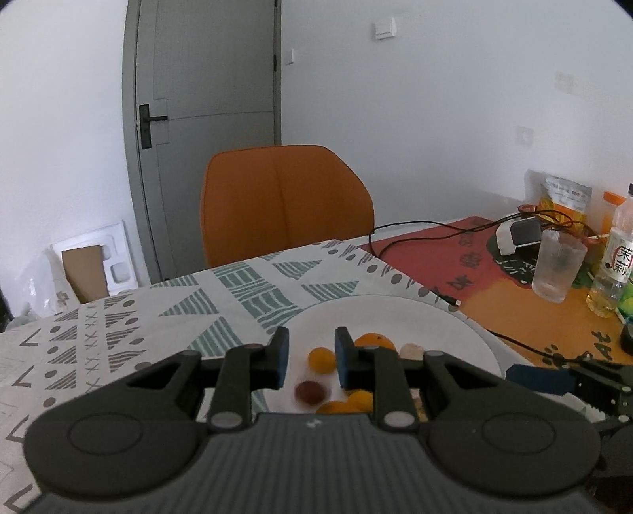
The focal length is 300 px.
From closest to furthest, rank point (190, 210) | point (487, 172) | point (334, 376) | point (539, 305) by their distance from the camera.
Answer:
point (334, 376) → point (539, 305) → point (487, 172) → point (190, 210)

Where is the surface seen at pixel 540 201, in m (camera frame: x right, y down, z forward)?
(0.578, -0.159, 0.576)

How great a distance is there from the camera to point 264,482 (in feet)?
0.13

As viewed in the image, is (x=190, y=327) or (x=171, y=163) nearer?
(x=190, y=327)

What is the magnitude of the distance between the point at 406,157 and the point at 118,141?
133.8 cm

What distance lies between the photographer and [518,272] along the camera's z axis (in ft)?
1.48

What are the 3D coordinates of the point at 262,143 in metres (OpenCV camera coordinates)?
(-0.300, -0.701, 1.591)

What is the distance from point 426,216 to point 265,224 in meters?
0.57

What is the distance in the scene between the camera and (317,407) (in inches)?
8.08

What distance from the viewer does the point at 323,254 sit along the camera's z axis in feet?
1.63

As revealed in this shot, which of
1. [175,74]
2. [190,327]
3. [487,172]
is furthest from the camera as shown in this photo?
[175,74]

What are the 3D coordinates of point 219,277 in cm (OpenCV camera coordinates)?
(-14.0, 2.0, 42.2)

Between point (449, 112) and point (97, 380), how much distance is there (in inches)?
39.85

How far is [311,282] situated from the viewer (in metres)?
0.41

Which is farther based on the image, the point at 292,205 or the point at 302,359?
the point at 292,205

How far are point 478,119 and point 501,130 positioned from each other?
3.13 inches

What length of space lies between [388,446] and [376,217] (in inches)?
45.98

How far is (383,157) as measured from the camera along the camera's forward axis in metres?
1.04

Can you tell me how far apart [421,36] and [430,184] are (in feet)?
1.72

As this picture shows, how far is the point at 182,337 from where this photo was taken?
29.8 cm

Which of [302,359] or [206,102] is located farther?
[206,102]

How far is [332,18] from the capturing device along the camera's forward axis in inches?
38.74

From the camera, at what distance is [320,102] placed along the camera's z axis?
1.25m
